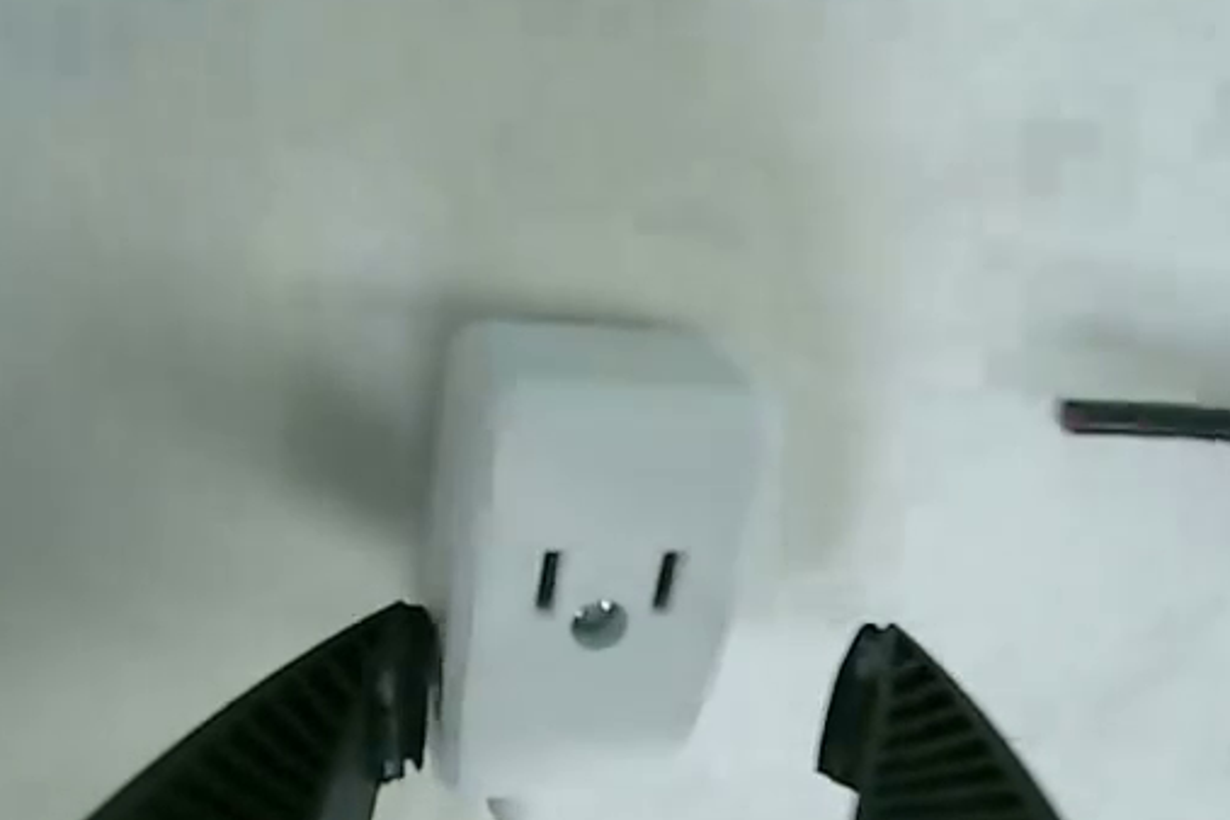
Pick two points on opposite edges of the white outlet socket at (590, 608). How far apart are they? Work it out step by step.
Physical size ≈ 5.2 cm
Edge pixels: (580, 785), (607, 325)
Size in the image = √((607 - 580)² + (785 - 325)²) = 461 px
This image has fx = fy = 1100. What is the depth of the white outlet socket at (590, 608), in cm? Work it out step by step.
Depth = focal length × physical size / size in the image = 1100 × 5.2 / 461 = 12.4 cm
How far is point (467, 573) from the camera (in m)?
0.115
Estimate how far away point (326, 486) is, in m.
0.133
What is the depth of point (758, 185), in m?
0.113
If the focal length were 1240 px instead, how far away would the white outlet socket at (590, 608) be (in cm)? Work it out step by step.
Depth = focal length × physical size / size in the image = 1240 × 5.2 / 461 = 14.0 cm
